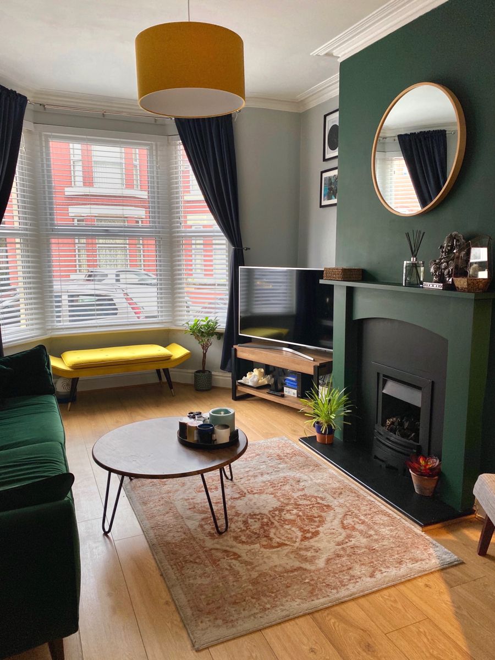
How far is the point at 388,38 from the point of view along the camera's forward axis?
113 inches

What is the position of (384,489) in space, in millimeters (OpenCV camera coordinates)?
(755, 879, 2725)

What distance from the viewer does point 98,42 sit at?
3258 mm

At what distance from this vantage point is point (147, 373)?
197 inches

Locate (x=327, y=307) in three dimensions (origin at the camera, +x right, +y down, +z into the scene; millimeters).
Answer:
(606, -173, 3738)

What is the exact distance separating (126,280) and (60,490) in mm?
3434

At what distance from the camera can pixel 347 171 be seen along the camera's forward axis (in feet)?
10.9

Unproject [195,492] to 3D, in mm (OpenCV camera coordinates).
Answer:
(-292, 912, 2770)

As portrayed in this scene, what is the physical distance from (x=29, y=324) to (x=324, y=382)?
8.70ft

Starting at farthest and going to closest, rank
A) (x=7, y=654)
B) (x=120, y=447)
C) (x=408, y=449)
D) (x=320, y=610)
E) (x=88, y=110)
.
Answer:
1. (x=88, y=110)
2. (x=408, y=449)
3. (x=120, y=447)
4. (x=320, y=610)
5. (x=7, y=654)

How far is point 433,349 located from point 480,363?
0.34 meters

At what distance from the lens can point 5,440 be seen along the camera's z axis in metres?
2.44

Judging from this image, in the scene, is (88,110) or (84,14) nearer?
(84,14)

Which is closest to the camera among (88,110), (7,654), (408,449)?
(7,654)

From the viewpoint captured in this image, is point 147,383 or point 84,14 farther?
point 147,383

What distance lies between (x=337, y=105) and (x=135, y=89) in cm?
171

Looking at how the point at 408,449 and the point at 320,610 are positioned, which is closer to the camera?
the point at 320,610

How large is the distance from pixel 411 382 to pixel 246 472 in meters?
1.12

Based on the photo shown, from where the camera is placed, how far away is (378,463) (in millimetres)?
3053

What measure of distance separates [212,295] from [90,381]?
56.8 inches

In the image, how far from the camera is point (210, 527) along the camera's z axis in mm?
2418

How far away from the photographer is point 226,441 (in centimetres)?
239

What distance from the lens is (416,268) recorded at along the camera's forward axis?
269 cm
